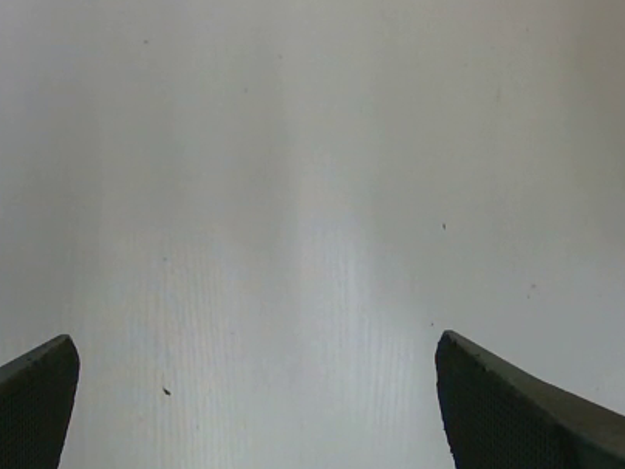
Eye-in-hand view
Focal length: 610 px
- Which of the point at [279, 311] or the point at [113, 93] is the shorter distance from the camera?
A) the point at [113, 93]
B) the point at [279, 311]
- A
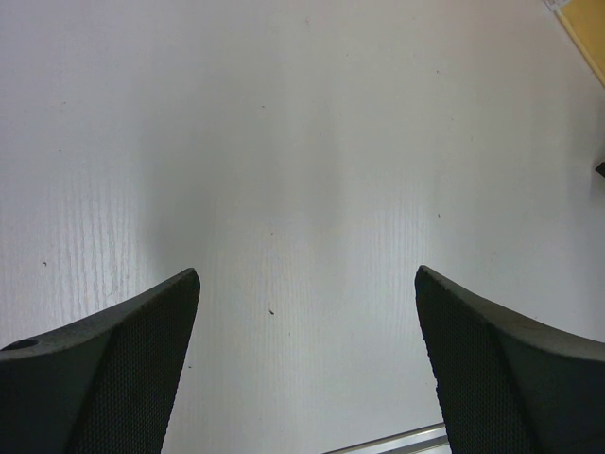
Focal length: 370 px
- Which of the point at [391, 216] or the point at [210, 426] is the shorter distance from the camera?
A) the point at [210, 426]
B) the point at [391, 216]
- A
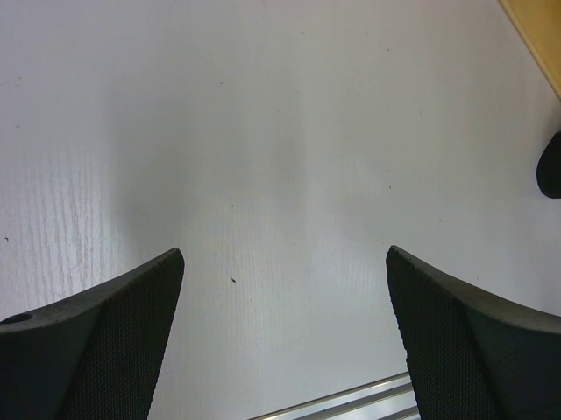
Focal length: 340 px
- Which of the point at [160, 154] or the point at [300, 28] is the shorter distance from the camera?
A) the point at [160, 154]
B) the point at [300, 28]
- A
